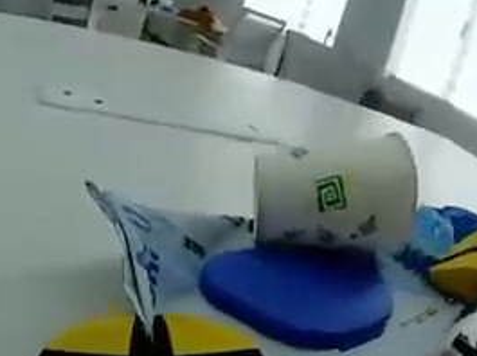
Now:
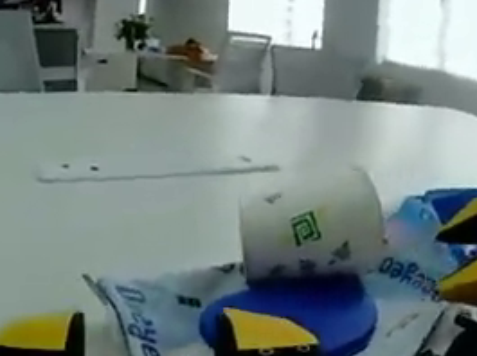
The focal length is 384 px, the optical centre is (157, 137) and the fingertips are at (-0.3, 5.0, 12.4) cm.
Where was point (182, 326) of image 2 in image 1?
[184, 272]
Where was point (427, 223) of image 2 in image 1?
[438, 240]
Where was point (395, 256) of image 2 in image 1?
[413, 247]
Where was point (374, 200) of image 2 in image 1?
[412, 178]
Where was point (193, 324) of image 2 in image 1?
[194, 274]
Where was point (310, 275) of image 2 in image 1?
[327, 247]
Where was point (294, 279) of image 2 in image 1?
[308, 248]
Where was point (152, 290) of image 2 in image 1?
[159, 221]
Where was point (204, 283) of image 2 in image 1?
[211, 231]
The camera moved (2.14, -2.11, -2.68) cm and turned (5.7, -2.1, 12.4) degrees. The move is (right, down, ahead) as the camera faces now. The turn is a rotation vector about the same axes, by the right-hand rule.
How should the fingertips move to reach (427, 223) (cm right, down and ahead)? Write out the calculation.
Same point in image 1: (438, 240)
Lens distortion: too large to triangulate
Depth ≈ 23.0 cm
Right of the camera ≈ 20.3 cm
Down from the camera ≈ 6.5 cm
From the fingertips = (right, down, depth) − fingertips = (20.3, 6.5, 23.0) − (-0.3, 5.0, 12.4) = (20.6, 1.5, 10.6) cm
Between the fingers? no
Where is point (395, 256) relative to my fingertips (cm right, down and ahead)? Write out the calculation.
Same point in image 1: (413, 247)
Lens distortion: too large to triangulate
Depth ≈ 22.0 cm
Right of the camera ≈ 16.6 cm
Down from the camera ≈ 8.3 cm
From the fingertips = (right, down, depth) − fingertips = (16.6, 8.3, 22.0) − (-0.3, 5.0, 12.4) = (16.9, 3.3, 9.6) cm
Between the fingers? no
